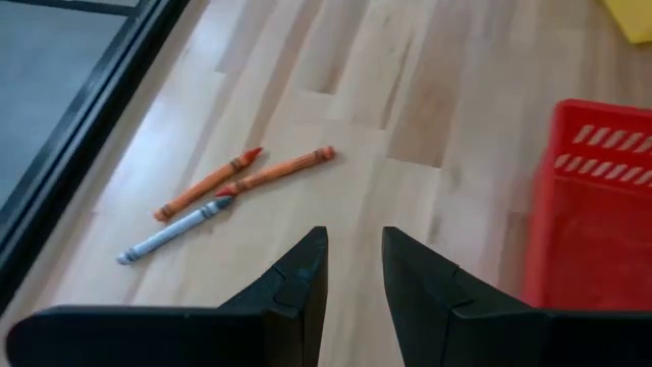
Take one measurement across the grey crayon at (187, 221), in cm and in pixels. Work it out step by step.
Actual size ≈ 9.3 cm
Edge pixels: (119, 262), (232, 196)
Apparent size = √((232 − 119)² + (262 − 196)²) = 131 px
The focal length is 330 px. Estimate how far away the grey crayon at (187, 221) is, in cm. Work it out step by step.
Distance = focal length × actual size / apparent size = 330 × 9.3 / 131 = 23.4 cm
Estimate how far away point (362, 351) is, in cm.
19.1
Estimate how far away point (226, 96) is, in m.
0.280
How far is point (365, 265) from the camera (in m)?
0.209
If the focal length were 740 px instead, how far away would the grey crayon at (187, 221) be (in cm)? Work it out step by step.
Distance = focal length × actual size / apparent size = 740 × 9.3 / 131 = 52.5 cm
